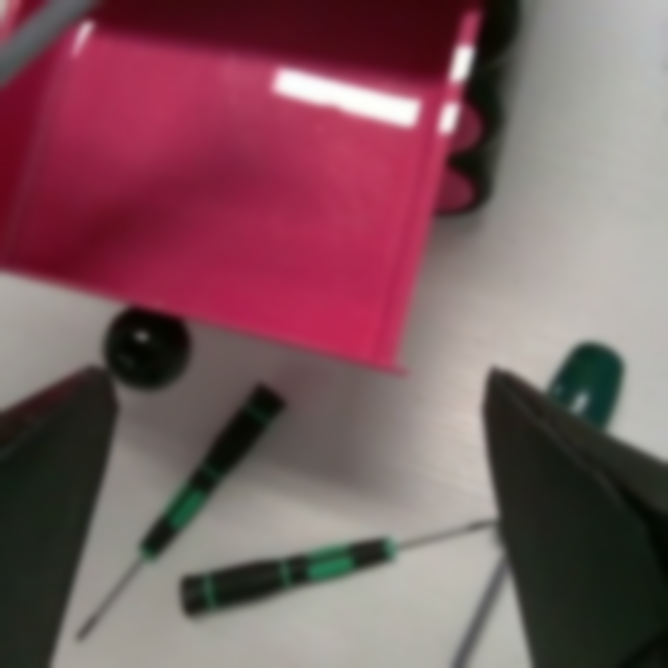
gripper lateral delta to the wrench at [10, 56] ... left by 0.079 m
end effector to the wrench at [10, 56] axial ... 0.091 m
